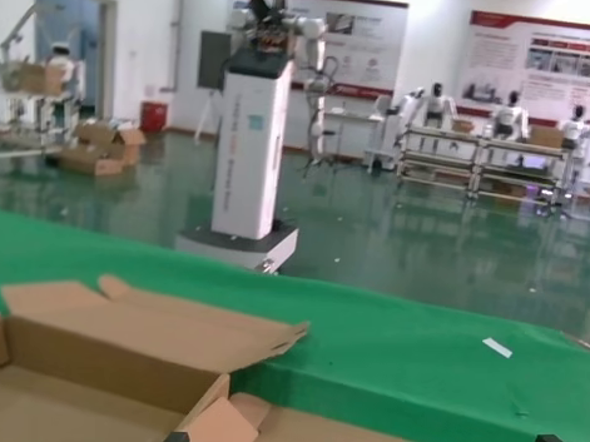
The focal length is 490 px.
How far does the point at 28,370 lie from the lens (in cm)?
50.7

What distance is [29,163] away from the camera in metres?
5.013

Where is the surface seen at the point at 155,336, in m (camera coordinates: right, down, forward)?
(-0.153, 0.128, 0.546)

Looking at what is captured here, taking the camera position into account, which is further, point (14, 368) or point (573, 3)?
point (573, 3)

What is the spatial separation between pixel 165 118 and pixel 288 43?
195.53 inches

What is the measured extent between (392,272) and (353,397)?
2.815 m

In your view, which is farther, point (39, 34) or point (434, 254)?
point (39, 34)

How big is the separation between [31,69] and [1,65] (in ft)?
1.080

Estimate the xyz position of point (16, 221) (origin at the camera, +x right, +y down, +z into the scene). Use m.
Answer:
(-0.518, 0.001, 0.944)

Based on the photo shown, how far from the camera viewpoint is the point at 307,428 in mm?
459

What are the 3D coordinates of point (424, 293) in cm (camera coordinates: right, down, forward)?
(78.6, 44.3, 293.2)

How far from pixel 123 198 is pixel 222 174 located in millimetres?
1991

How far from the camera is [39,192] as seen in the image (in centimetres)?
412.6

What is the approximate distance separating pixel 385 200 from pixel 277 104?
293.3 centimetres

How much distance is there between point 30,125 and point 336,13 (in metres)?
3.856

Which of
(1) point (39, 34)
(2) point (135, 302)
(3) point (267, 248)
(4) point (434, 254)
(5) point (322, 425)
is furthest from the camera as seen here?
(1) point (39, 34)

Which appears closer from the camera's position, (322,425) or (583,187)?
(322,425)

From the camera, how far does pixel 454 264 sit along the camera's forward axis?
3.508 meters

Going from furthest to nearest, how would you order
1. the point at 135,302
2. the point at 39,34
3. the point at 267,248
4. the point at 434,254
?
the point at 39,34, the point at 434,254, the point at 267,248, the point at 135,302

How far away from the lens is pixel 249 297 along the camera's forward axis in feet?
2.446

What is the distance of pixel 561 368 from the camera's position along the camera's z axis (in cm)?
60.7

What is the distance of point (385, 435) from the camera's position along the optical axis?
18.27 inches

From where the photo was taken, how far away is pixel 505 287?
317.5cm
